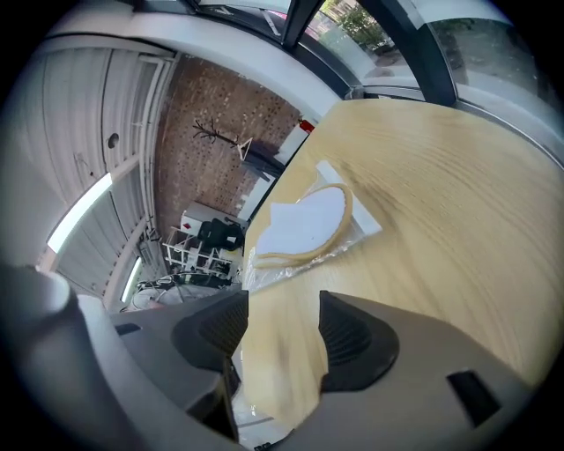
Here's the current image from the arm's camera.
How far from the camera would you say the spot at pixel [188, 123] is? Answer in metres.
The spot at pixel [188, 123] lies at roughly 1.63 m from the camera.

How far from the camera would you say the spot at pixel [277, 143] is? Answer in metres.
The spot at pixel [277, 143] lies at roughly 2.11 m from the camera.

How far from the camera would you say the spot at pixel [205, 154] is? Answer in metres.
The spot at pixel [205, 154] lies at roughly 2.11 m from the camera.

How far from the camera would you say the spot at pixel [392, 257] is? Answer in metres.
The spot at pixel [392, 257] lies at roughly 0.11 m from the camera.

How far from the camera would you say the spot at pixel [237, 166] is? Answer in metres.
The spot at pixel [237, 166] lies at roughly 2.38 m from the camera.

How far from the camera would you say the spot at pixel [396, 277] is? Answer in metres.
The spot at pixel [396, 277] lies at roughly 0.10 m from the camera.

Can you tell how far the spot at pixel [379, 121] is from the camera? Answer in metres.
The spot at pixel [379, 121] appears at a camera distance of 0.16 m.

